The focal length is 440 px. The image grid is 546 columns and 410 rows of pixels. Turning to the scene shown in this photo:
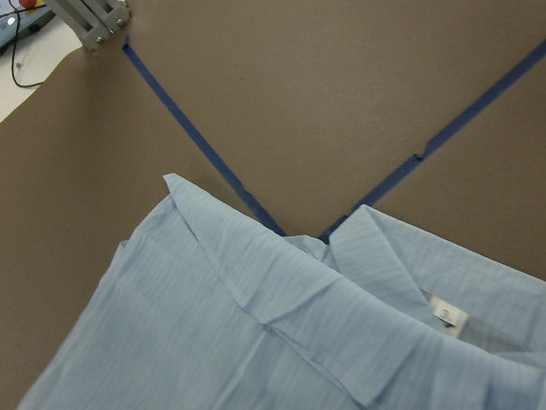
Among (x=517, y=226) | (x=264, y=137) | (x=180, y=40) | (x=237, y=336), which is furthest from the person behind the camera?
(x=180, y=40)

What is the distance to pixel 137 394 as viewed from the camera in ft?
1.16

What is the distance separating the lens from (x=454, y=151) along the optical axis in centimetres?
34.3

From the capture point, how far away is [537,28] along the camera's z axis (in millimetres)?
356

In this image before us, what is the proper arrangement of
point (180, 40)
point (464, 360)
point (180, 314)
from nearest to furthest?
point (464, 360) → point (180, 314) → point (180, 40)

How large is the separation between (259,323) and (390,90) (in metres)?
0.23

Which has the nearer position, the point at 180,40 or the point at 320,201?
the point at 320,201

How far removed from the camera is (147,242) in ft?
1.34

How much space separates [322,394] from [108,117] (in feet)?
1.21

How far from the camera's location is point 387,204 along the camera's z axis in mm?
347

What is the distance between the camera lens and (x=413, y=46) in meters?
0.39

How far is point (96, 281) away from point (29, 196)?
151mm

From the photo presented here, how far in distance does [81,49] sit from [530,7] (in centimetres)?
48.8

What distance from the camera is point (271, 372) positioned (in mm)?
321

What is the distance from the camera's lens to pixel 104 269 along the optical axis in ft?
1.37

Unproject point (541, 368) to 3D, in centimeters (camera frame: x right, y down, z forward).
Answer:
(16.8, 10.2, 27.3)

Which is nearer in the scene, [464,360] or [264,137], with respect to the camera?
[464,360]

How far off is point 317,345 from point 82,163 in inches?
12.86

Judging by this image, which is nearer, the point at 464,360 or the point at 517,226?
the point at 464,360

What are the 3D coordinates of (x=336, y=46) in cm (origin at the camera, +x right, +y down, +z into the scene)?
(6.1, -15.1, 41.9)

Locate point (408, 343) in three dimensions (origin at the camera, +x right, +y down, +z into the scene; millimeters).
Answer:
(91, 93, 293)

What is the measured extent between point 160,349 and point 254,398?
9.2 centimetres

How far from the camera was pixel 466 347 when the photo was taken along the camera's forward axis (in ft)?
0.95
